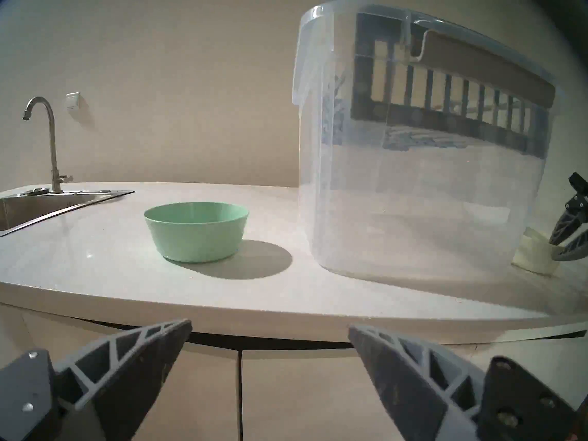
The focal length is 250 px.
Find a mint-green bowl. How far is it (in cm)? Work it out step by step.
Location: (195, 230)
Endpoints: (150, 233), (244, 231)
Apparent size = √((244 - 150)² + (233 - 231)²) = 94 px
Physical size ≈ 9.8 cm
Distance from the camera = focal length · physical size / apparent size = 250 · 9.8 / 94 = 26.1 cm
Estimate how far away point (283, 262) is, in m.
0.280
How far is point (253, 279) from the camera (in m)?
0.238
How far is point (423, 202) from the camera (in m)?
0.214
